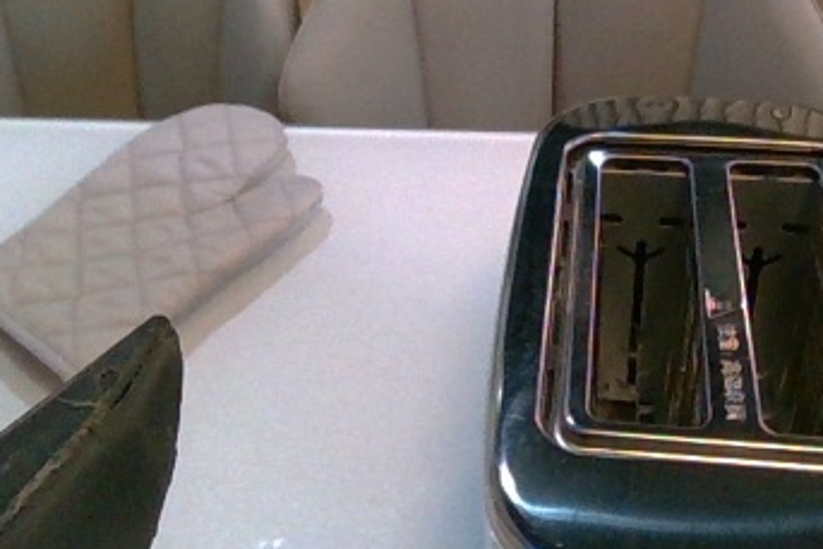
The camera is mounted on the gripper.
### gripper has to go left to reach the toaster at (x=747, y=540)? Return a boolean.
False

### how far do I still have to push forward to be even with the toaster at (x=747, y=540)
9.2 centimeters

